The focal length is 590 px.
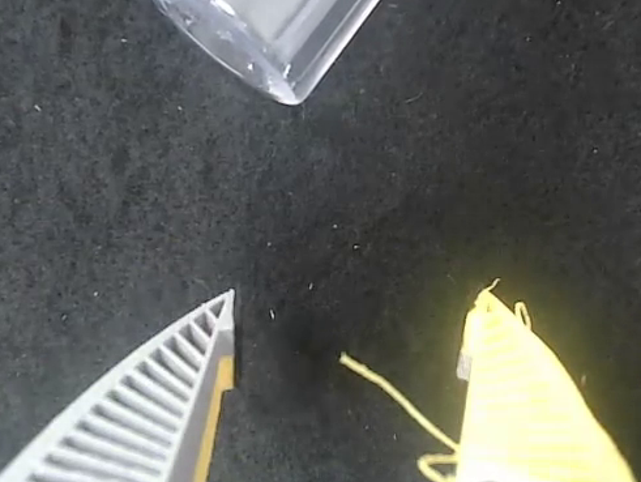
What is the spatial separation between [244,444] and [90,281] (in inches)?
2.09

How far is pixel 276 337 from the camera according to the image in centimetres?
14.1

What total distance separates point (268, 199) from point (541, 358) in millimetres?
70

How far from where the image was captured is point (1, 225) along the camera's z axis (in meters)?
0.140

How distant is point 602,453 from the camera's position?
86 mm

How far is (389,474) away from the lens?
0.141 metres

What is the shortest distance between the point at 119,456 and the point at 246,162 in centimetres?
8.0

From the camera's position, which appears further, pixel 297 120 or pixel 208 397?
pixel 297 120

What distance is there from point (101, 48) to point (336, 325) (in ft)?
0.288

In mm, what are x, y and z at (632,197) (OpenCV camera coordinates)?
(75, -10, 146)

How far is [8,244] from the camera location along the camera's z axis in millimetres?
140

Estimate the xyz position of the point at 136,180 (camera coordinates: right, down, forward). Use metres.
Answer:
(-0.044, -0.014, 0.141)

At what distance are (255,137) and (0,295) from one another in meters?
0.071

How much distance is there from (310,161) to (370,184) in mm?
16

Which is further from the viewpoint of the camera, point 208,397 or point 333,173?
point 333,173

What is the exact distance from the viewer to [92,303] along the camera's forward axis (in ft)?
0.459

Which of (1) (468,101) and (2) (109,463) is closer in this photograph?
(2) (109,463)

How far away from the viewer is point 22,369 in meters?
0.139

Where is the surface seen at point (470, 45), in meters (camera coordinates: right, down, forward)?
(0.037, -0.048, 0.146)

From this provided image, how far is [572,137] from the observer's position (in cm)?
14.6

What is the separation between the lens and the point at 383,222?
0.143 meters
